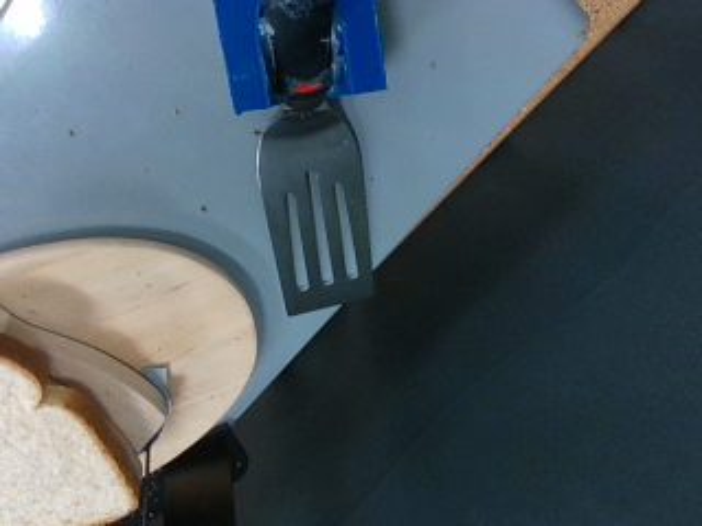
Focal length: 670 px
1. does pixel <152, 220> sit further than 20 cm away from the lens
yes
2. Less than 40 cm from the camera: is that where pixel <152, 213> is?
yes
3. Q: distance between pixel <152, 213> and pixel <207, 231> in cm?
2.3 cm
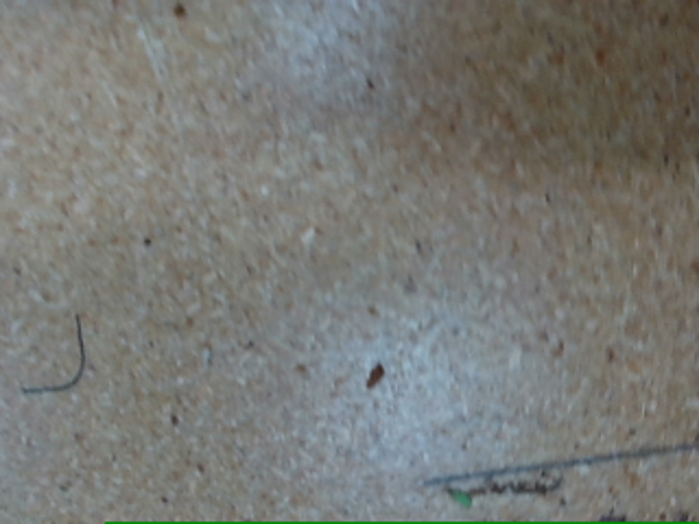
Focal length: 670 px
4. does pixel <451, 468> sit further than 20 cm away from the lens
no
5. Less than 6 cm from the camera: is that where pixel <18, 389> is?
no
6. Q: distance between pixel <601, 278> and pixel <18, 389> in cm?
11.8 cm
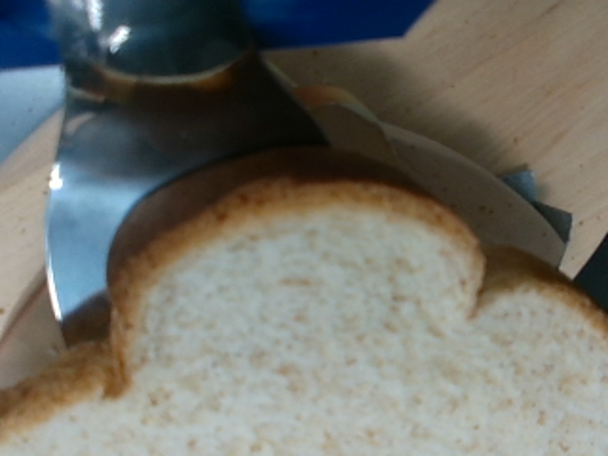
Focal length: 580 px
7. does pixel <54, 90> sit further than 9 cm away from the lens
yes
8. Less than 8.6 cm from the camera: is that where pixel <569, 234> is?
no
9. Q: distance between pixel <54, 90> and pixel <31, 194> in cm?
2.5 cm
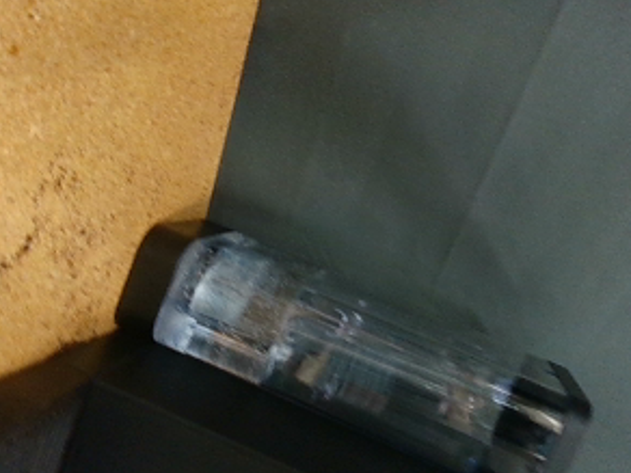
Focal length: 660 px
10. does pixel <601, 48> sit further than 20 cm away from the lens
yes
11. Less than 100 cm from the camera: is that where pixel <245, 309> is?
yes
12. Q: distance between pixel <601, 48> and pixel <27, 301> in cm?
36.4 cm
